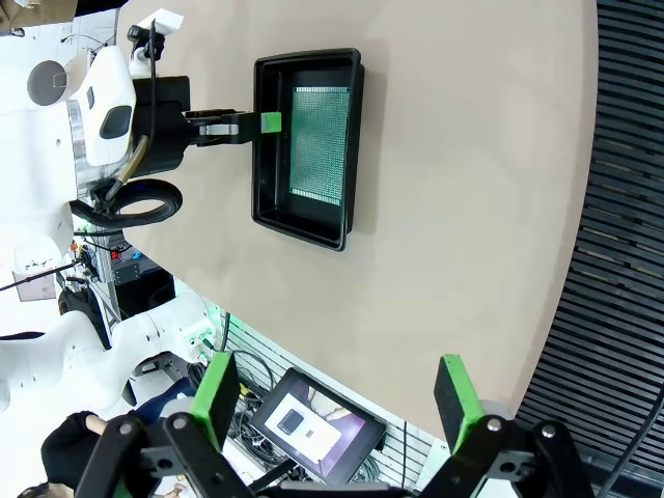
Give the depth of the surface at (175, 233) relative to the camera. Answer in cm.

64.4

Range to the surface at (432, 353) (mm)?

352

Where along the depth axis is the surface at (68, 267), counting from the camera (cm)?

195.4

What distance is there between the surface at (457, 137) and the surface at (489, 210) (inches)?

2.5

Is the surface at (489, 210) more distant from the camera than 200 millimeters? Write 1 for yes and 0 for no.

1

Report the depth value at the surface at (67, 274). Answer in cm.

205.5

